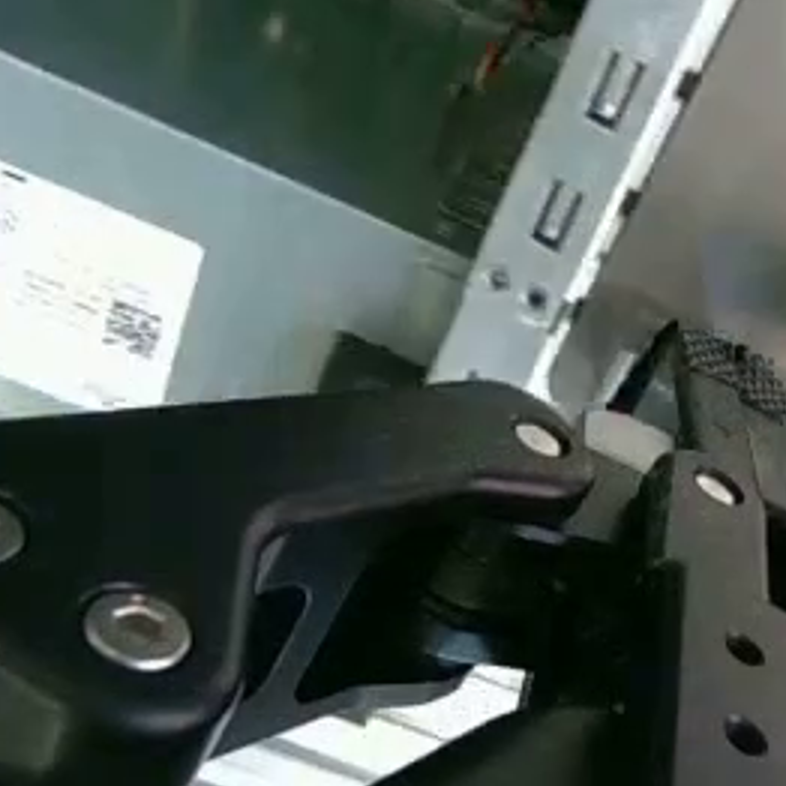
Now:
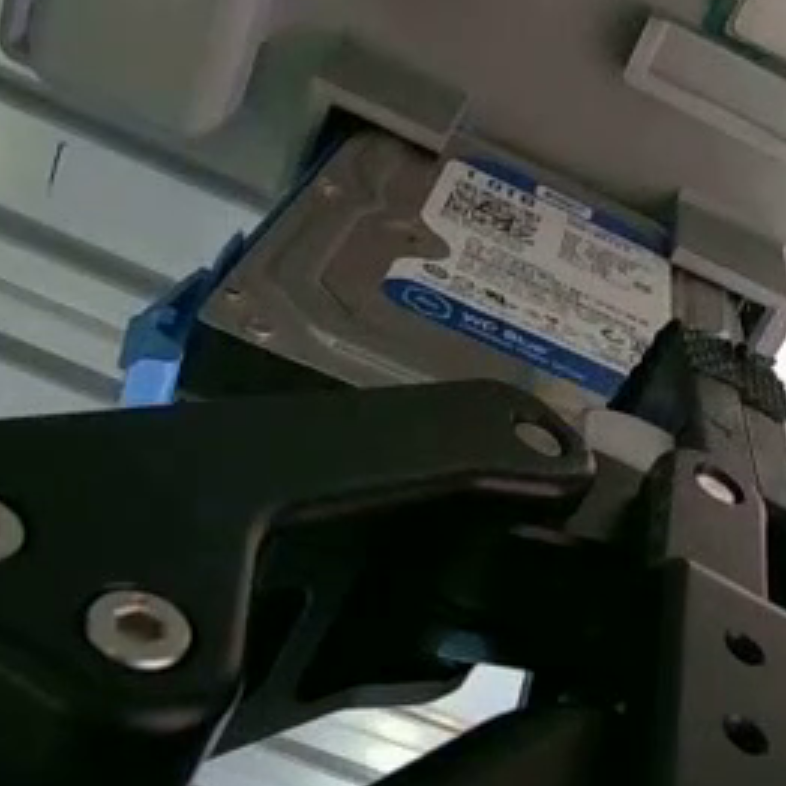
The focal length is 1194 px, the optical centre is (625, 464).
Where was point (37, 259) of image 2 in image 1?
hidden
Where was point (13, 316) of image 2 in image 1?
hidden
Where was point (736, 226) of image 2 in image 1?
out of view
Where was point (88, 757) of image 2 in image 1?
on the gripper
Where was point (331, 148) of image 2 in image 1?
out of view
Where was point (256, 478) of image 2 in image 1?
on the gripper
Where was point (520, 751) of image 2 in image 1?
on the gripper
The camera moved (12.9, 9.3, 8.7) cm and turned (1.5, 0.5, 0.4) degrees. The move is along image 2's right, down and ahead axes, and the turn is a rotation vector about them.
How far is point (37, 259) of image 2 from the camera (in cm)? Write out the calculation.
Same point in image 1: hidden, so can't triangulate
Estimated depth ≈ 34.4 cm
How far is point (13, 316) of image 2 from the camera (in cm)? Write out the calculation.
Same point in image 1: hidden, so can't triangulate
Estimated depth ≈ 35.4 cm
